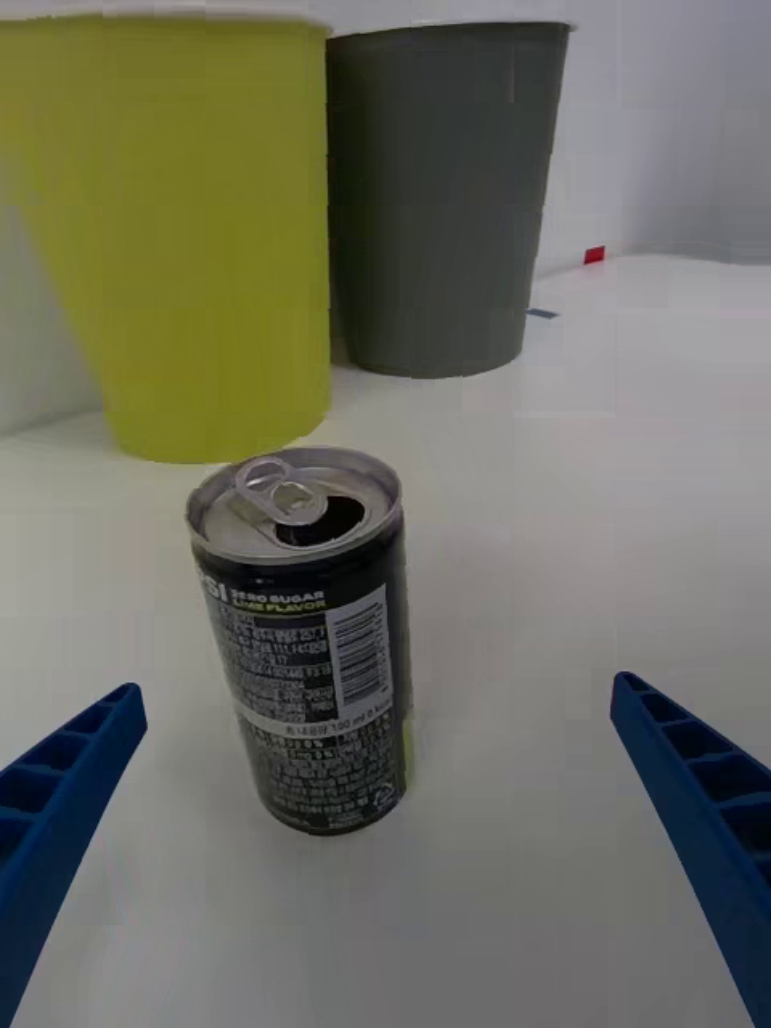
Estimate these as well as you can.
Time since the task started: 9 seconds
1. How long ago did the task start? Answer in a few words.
9 seconds ago
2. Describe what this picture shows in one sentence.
A small, opened black Pepsi can stands on a white surface between two blue gripper fingers, with a yellow bin and a dark grey bin behind it.
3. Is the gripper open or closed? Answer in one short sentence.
The gripper is open.
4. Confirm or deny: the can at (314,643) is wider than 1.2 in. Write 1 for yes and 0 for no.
1
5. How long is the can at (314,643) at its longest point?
4.3 in
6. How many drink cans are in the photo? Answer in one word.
One
